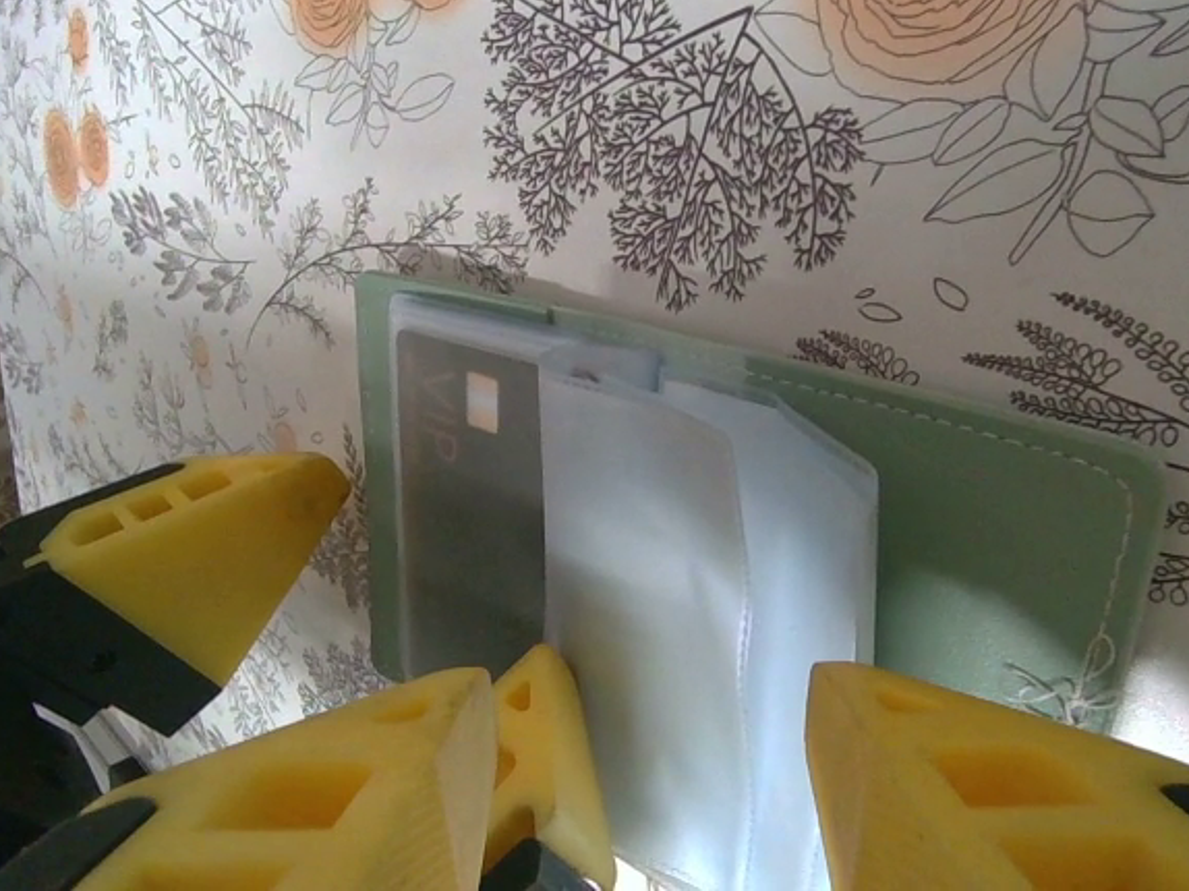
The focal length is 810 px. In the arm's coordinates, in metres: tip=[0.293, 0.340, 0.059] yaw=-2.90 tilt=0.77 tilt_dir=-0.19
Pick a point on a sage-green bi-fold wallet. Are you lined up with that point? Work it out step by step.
Sage-green bi-fold wallet: at (1020, 523)
Spot straight below the gripper: (782, 621)
Offset right in the image ≈ 0.027 m
Offset up in the image ≈ 0.016 m
Image right, in the arm's axes = (cos(yaw), sin(yaw)) = (cos(-2.90), sin(-2.90)) = (-0.971, -0.239)
Image up, in the arm's axes = (-sin(yaw), cos(yaw)) = (0.239, -0.971)
Move = offset right × image right + offset up × image up = 0.027 × (-0.971, -0.239) + 0.016 × (0.239, -0.971) = (-0.022, -0.022) m
Target = tip + move = (0.293, 0.340) + (-0.022, -0.022) = (0.271, 0.318) m
Length of the move = √((-0.022)² + (-0.022)²) = 0.031 m
Lined up (within 0.02 m)? 0.031 ≥ 0.02, so no
